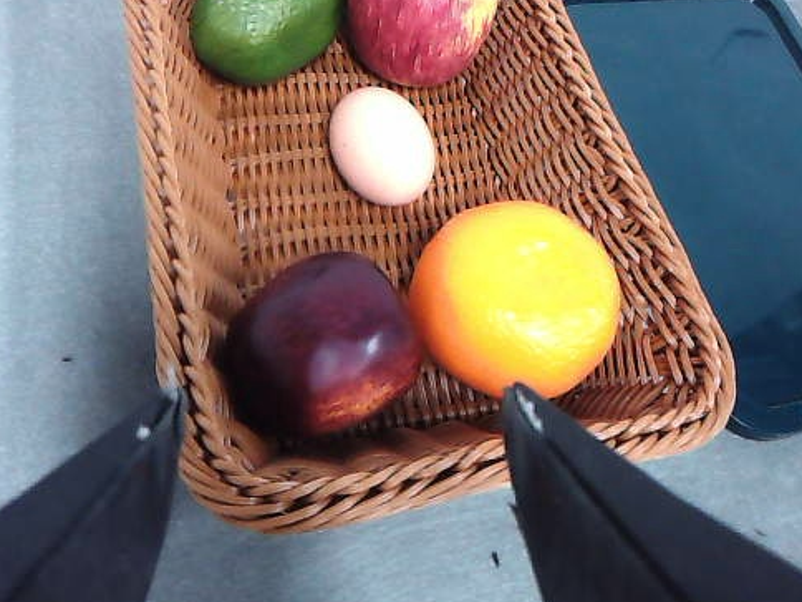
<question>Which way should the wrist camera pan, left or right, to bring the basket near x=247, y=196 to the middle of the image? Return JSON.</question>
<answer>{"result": "left"}</answer>
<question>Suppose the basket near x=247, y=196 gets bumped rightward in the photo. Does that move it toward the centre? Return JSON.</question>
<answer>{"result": "yes"}</answer>
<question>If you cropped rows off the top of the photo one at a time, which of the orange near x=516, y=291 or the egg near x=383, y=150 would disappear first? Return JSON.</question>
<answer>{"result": "the egg"}</answer>
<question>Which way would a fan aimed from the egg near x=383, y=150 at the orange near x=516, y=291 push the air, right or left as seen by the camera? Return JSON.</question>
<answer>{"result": "right"}</answer>
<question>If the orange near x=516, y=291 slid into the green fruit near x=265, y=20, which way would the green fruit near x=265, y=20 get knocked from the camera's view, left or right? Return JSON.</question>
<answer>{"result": "left"}</answer>
